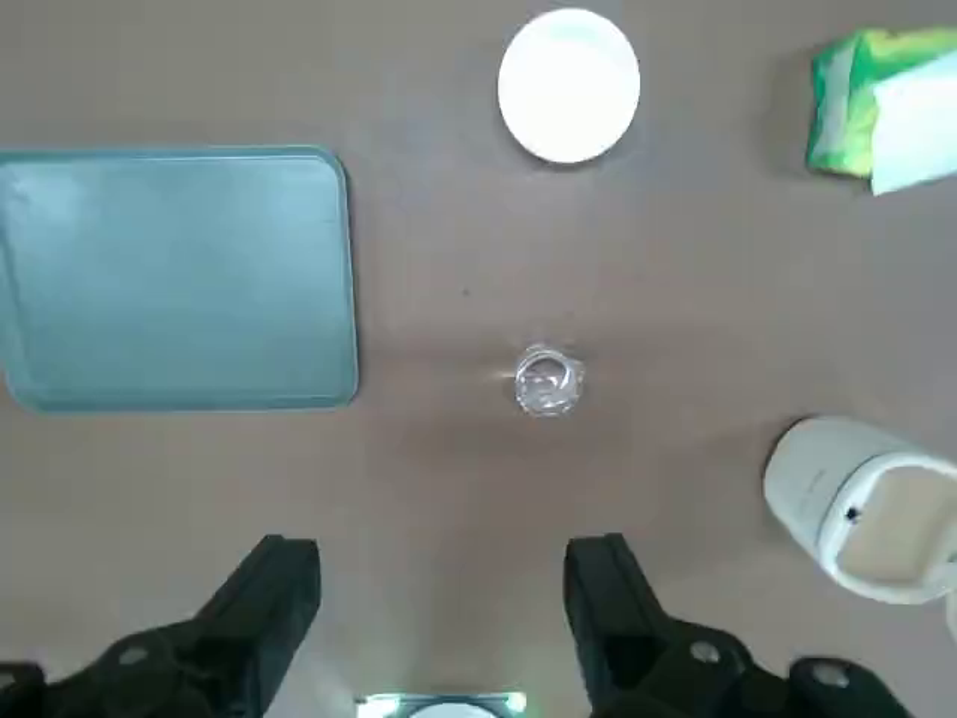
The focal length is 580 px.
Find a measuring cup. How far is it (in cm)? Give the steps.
Location: (546, 383)
Edge pixels: (536, 417), (558, 350)
Apparent span = sqrt((558 - 536)^2 + (417 - 350)^2) = 71 px
Physical span ≈ 7.2 cm
Distance = focal length * physical span / apparent span = 580 * 7.2 / 71 = 58.8 cm
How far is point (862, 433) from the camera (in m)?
0.528
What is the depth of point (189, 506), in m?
0.620
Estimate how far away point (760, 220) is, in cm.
55.5
